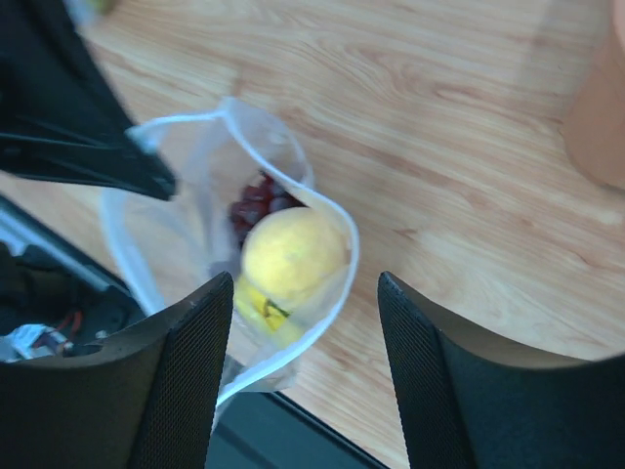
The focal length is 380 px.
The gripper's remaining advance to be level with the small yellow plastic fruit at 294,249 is 3.3 in.
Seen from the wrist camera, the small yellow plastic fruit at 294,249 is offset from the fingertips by 0.3 in left.
